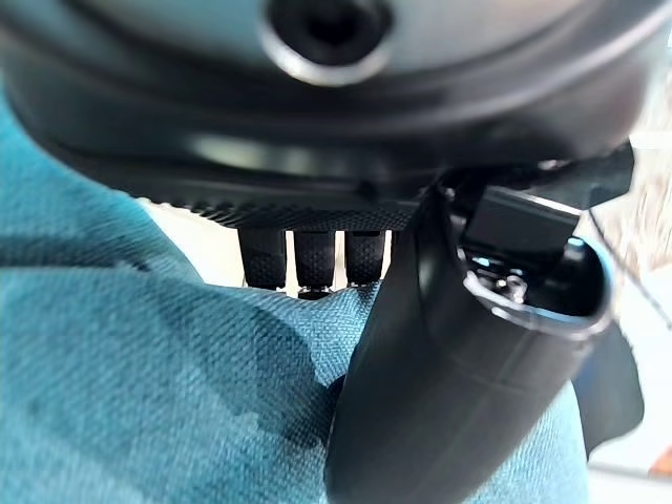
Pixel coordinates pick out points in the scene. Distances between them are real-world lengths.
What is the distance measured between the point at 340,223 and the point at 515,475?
12.1cm

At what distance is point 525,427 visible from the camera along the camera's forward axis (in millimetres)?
80

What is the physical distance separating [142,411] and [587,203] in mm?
118

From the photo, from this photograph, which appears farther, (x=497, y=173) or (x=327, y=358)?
(x=327, y=358)

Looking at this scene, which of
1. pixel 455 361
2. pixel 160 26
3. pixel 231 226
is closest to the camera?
pixel 160 26

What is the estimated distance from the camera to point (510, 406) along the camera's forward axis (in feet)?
0.231

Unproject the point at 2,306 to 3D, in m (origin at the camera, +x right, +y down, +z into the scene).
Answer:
(-0.088, 0.010, 0.079)

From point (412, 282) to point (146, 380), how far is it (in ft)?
0.239

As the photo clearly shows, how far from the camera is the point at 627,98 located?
0.184 feet

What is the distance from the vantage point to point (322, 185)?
0.070 meters

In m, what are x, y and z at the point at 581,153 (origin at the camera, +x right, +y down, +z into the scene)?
(0.046, -0.022, 0.064)

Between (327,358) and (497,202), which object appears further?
(327,358)

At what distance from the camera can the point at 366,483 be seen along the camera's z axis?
0.264 ft

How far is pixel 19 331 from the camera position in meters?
0.077

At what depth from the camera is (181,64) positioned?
0.050 meters

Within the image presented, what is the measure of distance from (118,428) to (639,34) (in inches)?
5.11

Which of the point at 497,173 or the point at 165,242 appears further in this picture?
the point at 165,242

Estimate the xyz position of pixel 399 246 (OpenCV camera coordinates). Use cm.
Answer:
(1.2, -0.5, 7.9)

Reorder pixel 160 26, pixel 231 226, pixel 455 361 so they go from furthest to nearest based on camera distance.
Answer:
pixel 231 226 → pixel 455 361 → pixel 160 26

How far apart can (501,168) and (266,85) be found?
49 mm

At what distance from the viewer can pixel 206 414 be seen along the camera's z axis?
0.288 feet

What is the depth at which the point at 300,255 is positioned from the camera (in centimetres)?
13.0

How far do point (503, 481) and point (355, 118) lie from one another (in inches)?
5.62
